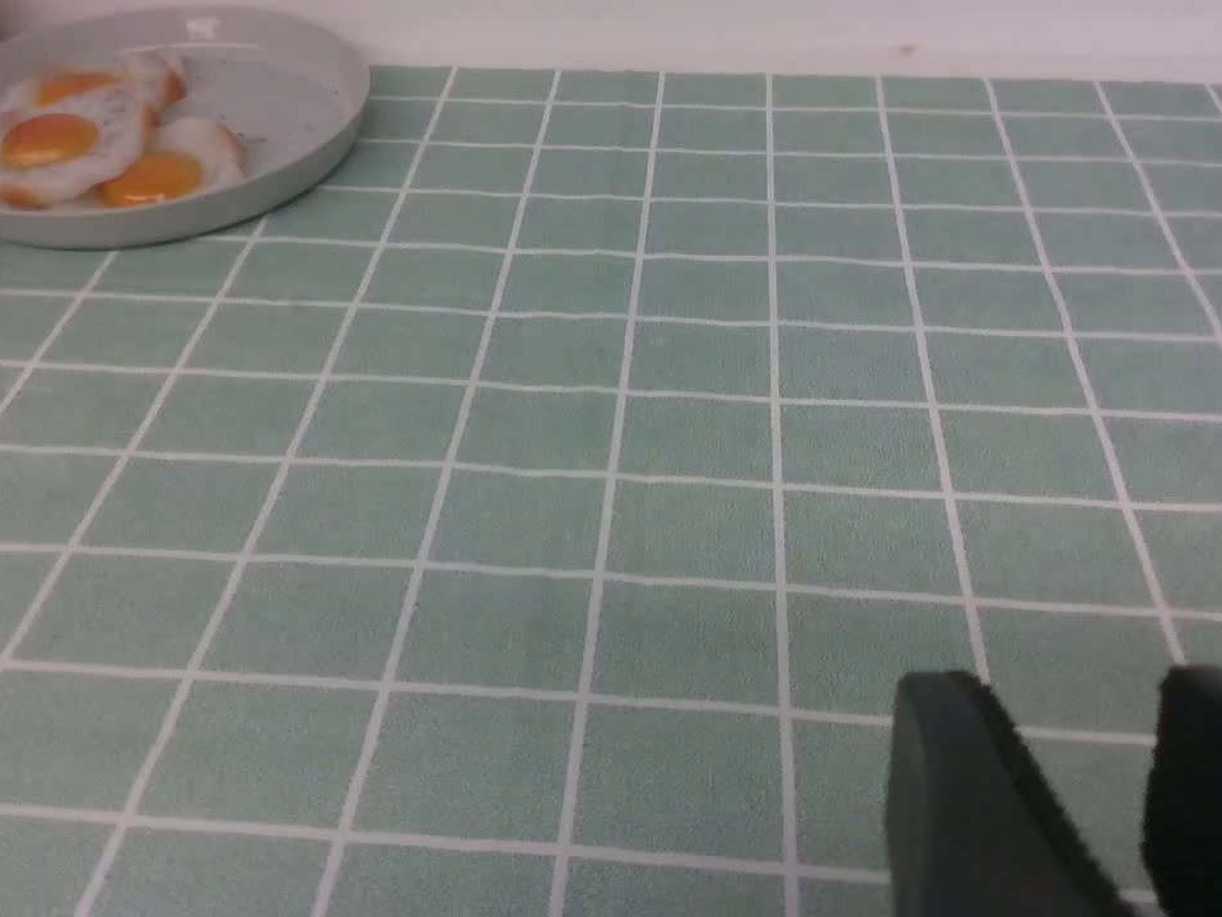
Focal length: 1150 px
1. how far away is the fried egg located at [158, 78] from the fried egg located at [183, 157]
8.0 cm
